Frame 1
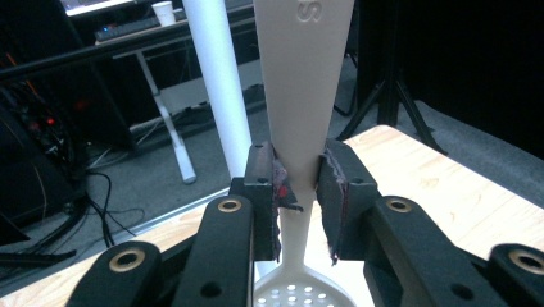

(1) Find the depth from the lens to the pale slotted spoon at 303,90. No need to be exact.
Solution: 8 centimetres
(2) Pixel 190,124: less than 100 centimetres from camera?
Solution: No
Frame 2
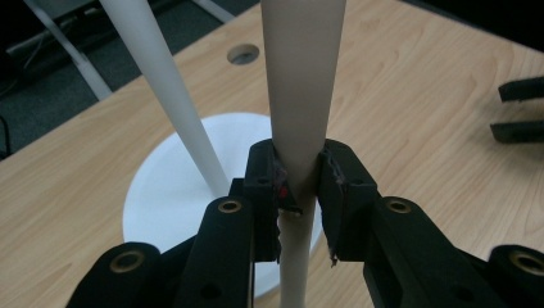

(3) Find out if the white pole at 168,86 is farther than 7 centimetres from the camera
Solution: Yes
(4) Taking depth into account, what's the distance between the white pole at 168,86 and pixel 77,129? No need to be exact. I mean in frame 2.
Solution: 29 centimetres
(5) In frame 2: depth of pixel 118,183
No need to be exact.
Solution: 32 centimetres
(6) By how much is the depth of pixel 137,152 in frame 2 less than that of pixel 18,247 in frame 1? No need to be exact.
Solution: 86 centimetres
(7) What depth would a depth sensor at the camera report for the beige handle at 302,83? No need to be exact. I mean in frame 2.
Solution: 8 centimetres
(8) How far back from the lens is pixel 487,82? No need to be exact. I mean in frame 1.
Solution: 123 centimetres
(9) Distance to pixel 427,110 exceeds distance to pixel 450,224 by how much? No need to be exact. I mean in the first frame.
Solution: 128 centimetres
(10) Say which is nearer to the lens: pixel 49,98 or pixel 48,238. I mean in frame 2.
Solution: Pixel 48,238
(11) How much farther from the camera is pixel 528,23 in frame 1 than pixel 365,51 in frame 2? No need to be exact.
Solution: 64 centimetres
